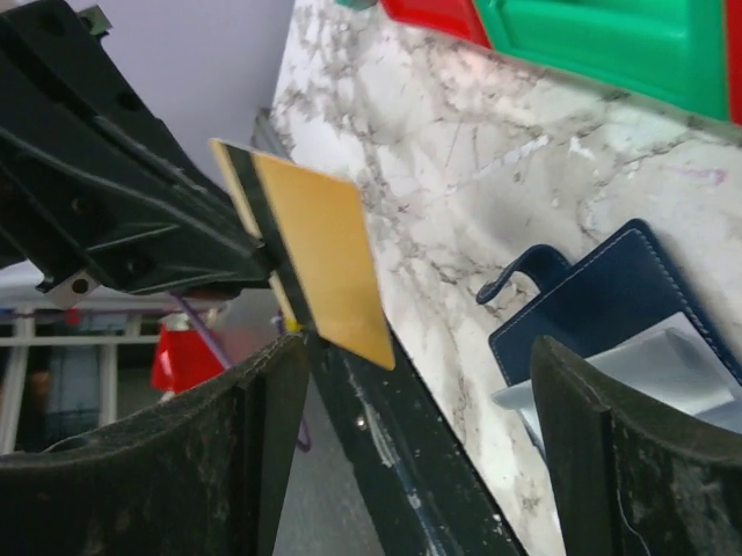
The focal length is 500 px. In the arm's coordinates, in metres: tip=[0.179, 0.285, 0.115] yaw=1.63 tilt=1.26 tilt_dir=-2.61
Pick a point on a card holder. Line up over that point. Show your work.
Card holder: at (590, 304)
Where the gripper would land: (604, 344)
Offset right in the picture ≈ -0.005 m
Offset up in the picture ≈ 0.016 m
Picture right, in the arm's axes = (cos(yaw), sin(yaw)) = (cos(1.63), sin(1.63)) = (-0.059, 0.998)
Picture up, in the arm's axes = (-sin(yaw), cos(yaw)) = (-0.998, -0.059)
Move = offset right × picture right + offset up × picture up = -0.005 × (-0.059, 0.998) + 0.016 × (-0.998, -0.059) = (-0.016, -0.006) m
New position = tip + move = (0.179, 0.285) + (-0.016, -0.006) = (0.163, 0.279) m
Distance to move = √((-0.016)² + (-0.006)²) = 0.017 m
Lined up already (within 0.02 m)? 0.017 < 0.02, so yes
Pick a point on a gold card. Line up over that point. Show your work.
Gold card: at (324, 261)
Where the gripper would land: (604, 344)
Offset right in the picture ≈ -0.024 m
Offset up in the picture ≈ 0.026 m
Picture right, in the arm's axes = (cos(yaw), sin(yaw)) = (cos(1.63), sin(1.63)) = (-0.059, 0.998)
Picture up, in the arm's axes = (-sin(yaw), cos(yaw)) = (-0.998, -0.059)
Move = offset right × picture right + offset up × picture up = -0.024 × (-0.059, 0.998) + 0.026 × (-0.998, -0.059) = (-0.025, -0.025) m
New position = tip + move = (0.179, 0.285) + (-0.025, -0.025) = (0.154, 0.260) m
Distance to move = √((-0.025)² + (-0.025)²) = 0.035 m
Lined up already (within 0.02 m)? 0.035 ≥ 0.02, so no
